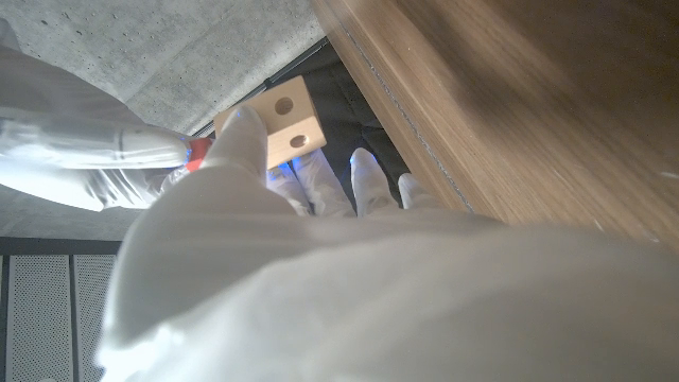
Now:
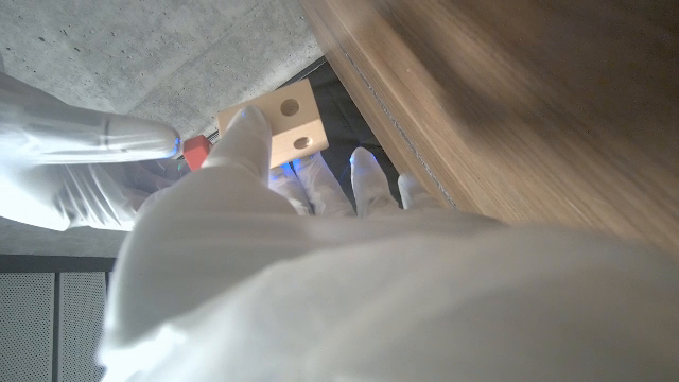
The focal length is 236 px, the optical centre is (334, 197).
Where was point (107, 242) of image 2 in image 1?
[116, 226]
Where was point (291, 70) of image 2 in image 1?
[292, 52]
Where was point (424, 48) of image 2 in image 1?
[423, 25]
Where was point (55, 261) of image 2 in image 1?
[67, 244]
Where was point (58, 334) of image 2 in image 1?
[76, 313]
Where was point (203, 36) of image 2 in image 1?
[203, 17]
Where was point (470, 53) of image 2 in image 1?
[465, 29]
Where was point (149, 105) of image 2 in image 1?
[152, 89]
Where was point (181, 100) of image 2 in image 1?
[184, 84]
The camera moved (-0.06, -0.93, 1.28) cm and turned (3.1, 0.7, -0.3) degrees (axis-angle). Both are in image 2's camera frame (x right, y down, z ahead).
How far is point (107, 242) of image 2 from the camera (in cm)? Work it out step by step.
In image 1: (116, 226)
Lens distortion: small
Corrected for the turn = (116, 226) rotated by (-3.1, -0.7, 0.3) degrees = (109, 238)
Parallax in y = 238 − 242 = -4 px, too small to triangulate
Estimated depth ≈ 128.3 cm
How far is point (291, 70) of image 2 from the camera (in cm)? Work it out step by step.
In image 1: (292, 52)
Lens distortion: small, but non-square pixels can throw off triangulation
Estimated depth ≈ 91.4 cm
